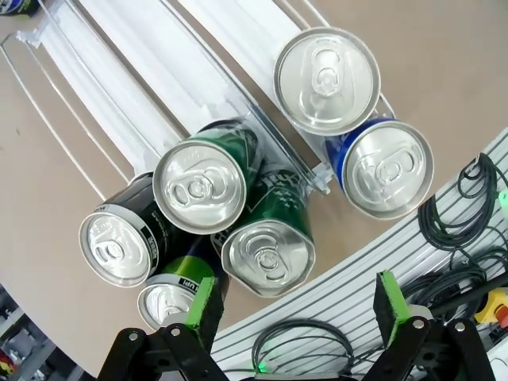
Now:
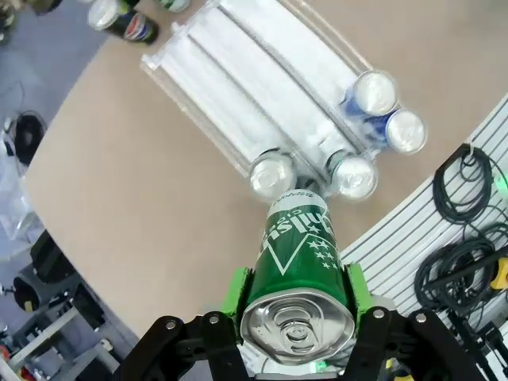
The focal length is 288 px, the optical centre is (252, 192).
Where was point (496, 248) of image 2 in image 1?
[488, 278]
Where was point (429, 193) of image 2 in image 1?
[412, 210]
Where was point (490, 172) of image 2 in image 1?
[495, 186]
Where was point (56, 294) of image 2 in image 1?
hidden
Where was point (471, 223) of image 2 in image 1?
[463, 248]
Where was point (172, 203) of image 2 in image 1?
[63, 223]
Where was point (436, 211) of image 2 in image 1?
[419, 233]
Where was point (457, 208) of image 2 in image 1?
[447, 229]
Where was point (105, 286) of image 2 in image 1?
[24, 301]
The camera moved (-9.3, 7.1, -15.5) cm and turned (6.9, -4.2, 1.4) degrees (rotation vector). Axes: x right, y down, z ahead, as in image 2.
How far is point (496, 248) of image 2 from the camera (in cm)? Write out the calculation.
In image 1: (488, 278)
Lens distortion: too large to triangulate
Estimated depth ≈ 53.2 cm
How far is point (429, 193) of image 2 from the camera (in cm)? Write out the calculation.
In image 1: (412, 210)
Lens distortion: too large to triangulate
Estimated depth ≈ 55.6 cm
